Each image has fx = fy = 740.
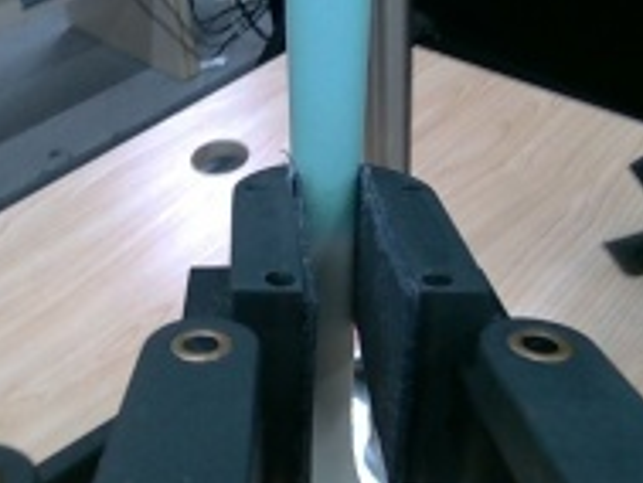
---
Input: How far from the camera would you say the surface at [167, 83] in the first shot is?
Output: 1.858m
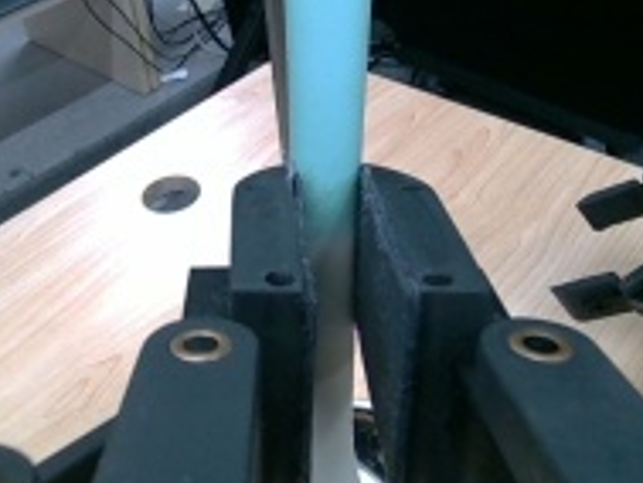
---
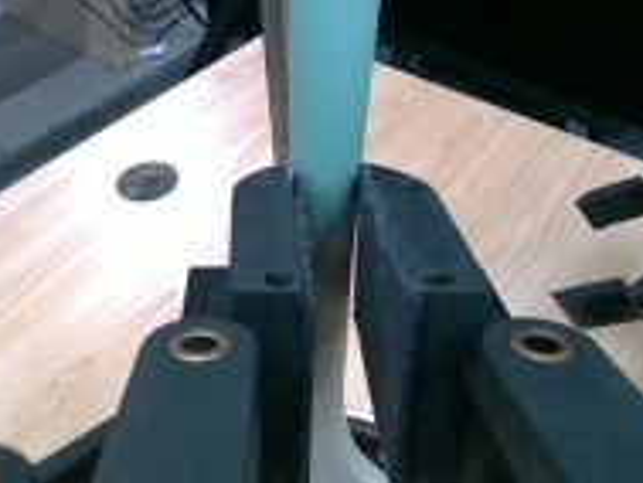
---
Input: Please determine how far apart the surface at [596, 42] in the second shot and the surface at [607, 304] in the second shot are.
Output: 0.741m
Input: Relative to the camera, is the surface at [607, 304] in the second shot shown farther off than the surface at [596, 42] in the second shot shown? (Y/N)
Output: N
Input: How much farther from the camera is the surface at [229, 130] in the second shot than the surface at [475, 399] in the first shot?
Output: 0.590m
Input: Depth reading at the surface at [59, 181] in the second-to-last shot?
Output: 1.591m
